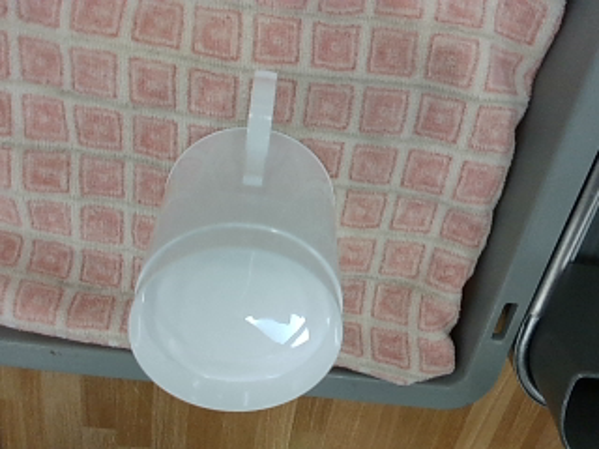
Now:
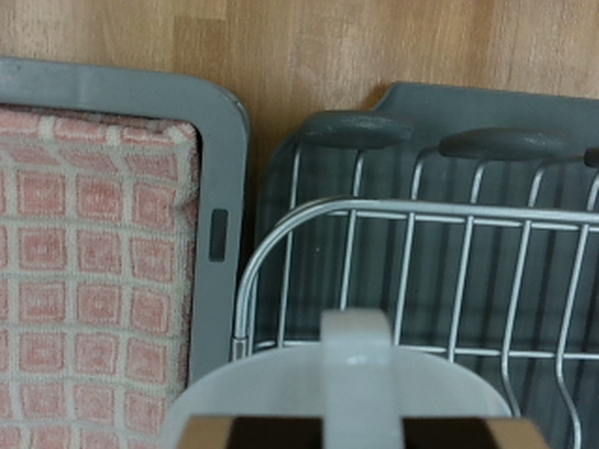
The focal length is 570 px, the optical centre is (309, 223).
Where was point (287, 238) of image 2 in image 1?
out of view
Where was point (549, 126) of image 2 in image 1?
out of view
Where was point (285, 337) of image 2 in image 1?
out of view
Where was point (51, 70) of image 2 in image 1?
out of view
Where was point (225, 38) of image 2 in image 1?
out of view
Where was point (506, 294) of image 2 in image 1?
out of view
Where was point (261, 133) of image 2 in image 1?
out of view
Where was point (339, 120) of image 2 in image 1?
out of view
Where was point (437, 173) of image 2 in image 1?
out of view
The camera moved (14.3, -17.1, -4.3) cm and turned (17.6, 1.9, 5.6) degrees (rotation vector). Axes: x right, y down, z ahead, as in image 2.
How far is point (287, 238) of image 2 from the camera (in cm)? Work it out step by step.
In image 1: out of view, so can't triangulate
Estimated depth ≈ 31.0 cm
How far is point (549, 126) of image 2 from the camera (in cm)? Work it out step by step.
In image 1: out of view, so can't triangulate
Estimated depth ≈ 31.7 cm
